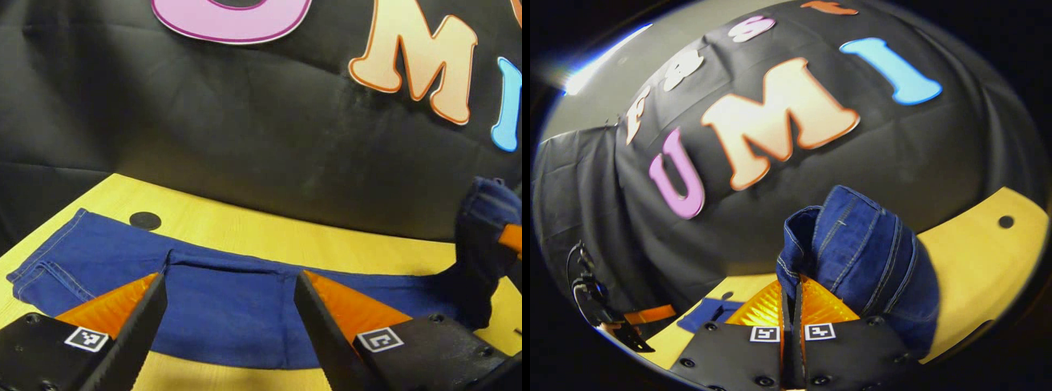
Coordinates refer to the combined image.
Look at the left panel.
### How far is it from the spot at pixel column 191, row 28 over to the yellow table at column 283, row 234 in centimetres? Answer in a sentence.
The spot at pixel column 191, row 28 and the yellow table at column 283, row 234 sit about 43.8 cm from each other.

### Report the depth value at the spot at pixel column 191, row 28. (Unit: centimetres) Answer in a sentence.
The spot at pixel column 191, row 28 sits 31.8 cm from the camera.

### am i right that the spot at pixel column 30, row 66 is further from camera than the spot at pixel column 126, row 314
Yes

### Is it more than 80 cm from the camera to the spot at pixel column 59, row 187?
No

### Who's farther from the camera here, the spot at pixel column 389, row 209 or the spot at pixel column 229, row 22? Answer in a sentence.
Of the spot at pixel column 389, row 209 and the spot at pixel column 229, row 22, the one farther from the camera is the spot at pixel column 389, row 209.

### From where this photo was taken, how far away is the yellow table at column 283, row 234 in centimetres? Answer in a sentence.
The camera sees the yellow table at column 283, row 234 at a depth of 46.9 cm.

### Range to the spot at pixel column 262, row 326 in centimetres? Answer in a sentence.
In camera coordinates, the spot at pixel column 262, row 326 has a depth of 26.2 cm.

